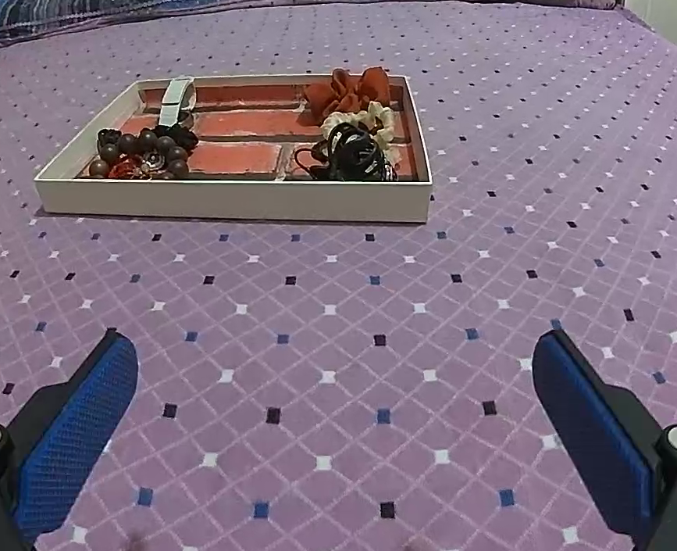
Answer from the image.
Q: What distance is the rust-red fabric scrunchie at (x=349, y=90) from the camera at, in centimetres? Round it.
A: Approximately 49cm.
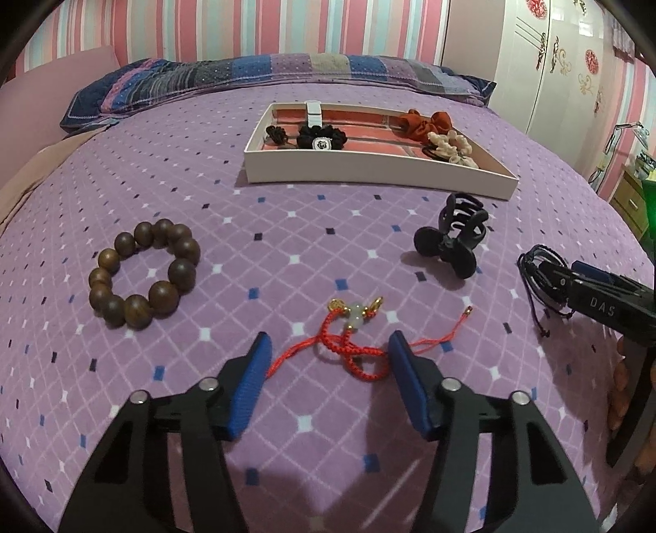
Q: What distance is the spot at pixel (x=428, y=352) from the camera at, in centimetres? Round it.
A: Approximately 12cm.
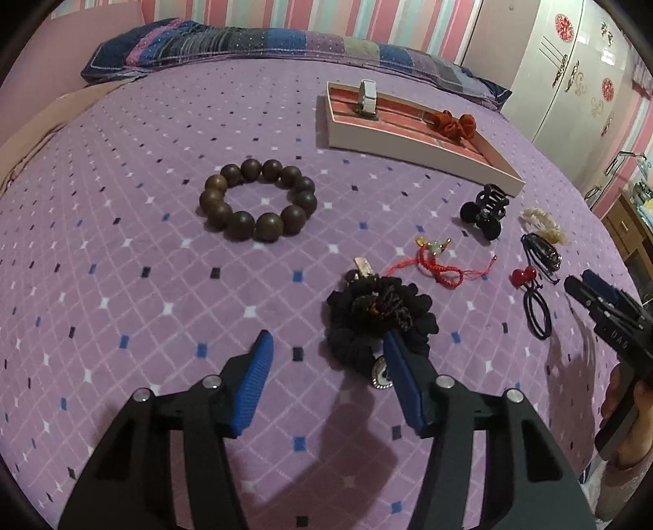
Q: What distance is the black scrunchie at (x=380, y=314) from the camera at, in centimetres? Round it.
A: Approximately 13cm.
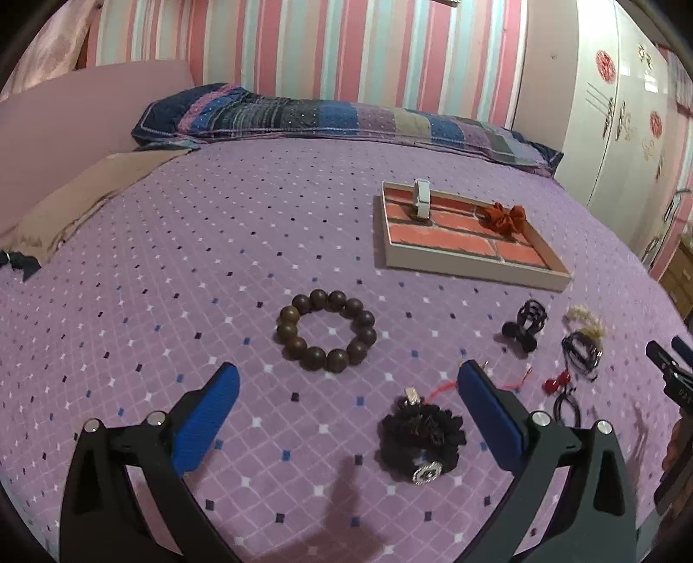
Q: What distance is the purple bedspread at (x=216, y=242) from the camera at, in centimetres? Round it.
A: Approximately 36cm.
